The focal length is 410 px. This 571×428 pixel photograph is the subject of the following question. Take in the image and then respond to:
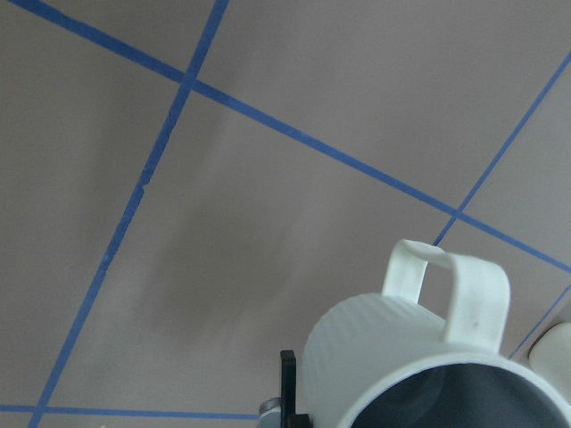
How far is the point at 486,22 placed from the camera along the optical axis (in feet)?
1.42

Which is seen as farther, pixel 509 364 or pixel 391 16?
pixel 391 16

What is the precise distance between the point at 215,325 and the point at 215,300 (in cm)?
3.7

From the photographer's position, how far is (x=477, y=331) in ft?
0.57

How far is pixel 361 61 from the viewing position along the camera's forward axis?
40.1 centimetres

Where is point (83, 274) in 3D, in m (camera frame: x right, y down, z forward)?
(-0.195, 0.056, 0.399)

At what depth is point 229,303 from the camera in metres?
0.49

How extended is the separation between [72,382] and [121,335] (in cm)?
7.9

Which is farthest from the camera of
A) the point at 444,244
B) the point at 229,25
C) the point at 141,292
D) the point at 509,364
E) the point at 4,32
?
the point at 444,244

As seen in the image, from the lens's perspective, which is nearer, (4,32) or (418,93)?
(4,32)

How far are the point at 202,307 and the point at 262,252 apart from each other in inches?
3.69

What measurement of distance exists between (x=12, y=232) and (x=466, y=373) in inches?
14.31

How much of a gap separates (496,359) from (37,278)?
0.38 meters

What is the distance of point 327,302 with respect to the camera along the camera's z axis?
0.55m

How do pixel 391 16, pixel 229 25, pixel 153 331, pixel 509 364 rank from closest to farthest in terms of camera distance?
pixel 509 364 < pixel 229 25 < pixel 391 16 < pixel 153 331

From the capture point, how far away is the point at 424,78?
43.7cm

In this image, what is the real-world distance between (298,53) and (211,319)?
1.011ft

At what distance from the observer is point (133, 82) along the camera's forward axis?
0.34 m

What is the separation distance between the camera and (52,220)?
1.195ft

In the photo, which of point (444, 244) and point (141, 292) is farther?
point (444, 244)

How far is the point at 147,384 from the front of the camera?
500 millimetres

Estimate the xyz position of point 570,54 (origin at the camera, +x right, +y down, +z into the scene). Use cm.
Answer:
(34.3, -19.5, 49.6)

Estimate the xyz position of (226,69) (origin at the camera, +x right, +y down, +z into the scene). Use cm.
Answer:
(-5.2, -12.6, 35.7)
